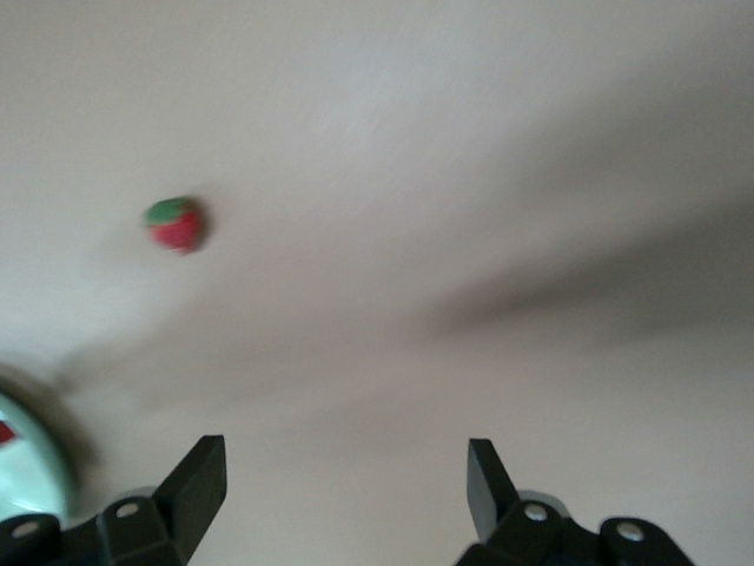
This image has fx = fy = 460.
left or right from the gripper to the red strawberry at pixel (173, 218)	left
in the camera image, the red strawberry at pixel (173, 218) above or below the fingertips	above
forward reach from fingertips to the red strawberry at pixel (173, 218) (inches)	5
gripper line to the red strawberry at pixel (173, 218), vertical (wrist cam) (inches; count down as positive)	-3
